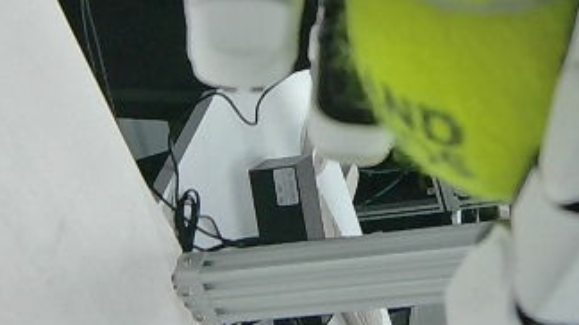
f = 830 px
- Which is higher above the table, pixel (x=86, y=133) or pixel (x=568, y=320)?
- pixel (x=568, y=320)
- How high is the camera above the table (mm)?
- 360 mm
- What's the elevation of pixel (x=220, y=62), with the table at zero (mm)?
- 302 mm
